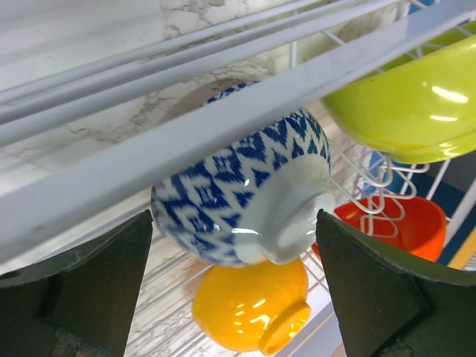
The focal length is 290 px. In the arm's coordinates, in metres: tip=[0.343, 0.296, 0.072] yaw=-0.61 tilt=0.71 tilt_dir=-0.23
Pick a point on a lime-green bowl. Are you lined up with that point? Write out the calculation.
Lime-green bowl: at (412, 111)
Where the gripper would land if lowered straight down: (232, 219)
Error right in the image ~ 0.080 m
Error up in the image ~ 0.049 m
Image right, in the arm's axes = (cos(yaw), sin(yaw)) = (cos(-0.61), sin(-0.61)) = (0.820, -0.573)
Image up, in the arm's axes = (-sin(yaw), cos(yaw)) = (0.573, 0.820)
Move = error right * image right + error up * image up = 0.080 * (0.820, -0.573) + 0.049 * (0.573, 0.820) = (0.094, -0.006) m
New position = tip + move = (0.343, 0.296) + (0.094, -0.006) = (0.437, 0.290) m
Length of the move = sqrt(0.094**2 + (-0.006)**2) = 0.094 m
Lined up (within 0.02 m)? 0.094 >= 0.02, so no
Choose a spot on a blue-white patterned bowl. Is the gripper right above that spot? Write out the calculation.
Blue-white patterned bowl: at (242, 207)
Where the gripper would land if lowered straight down: (232, 219)
Error right in the image ~ -0.006 m, after correcting for the viewing angle (in raw pixels, the point is right of the landing spot)
Error up in the image ~ 0.021 m
Image right, in the arm's axes = (cos(yaw), sin(yaw)) = (cos(-0.61), sin(-0.61)) = (0.820, -0.573)
Image up, in the arm's axes = (-sin(yaw), cos(yaw)) = (0.573, 0.820)
Move = error right * image right + error up * image up = -0.006 * (0.820, -0.573) + 0.021 * (0.573, 0.820) = (0.007, 0.021) m
New position = tip + move = (0.343, 0.296) + (0.007, 0.021) = (0.350, 0.317) m
Length of the move = sqrt(0.007**2 + 0.021**2) = 0.022 m
Lined up (within 0.02 m)? 0.022 >= 0.02, so no
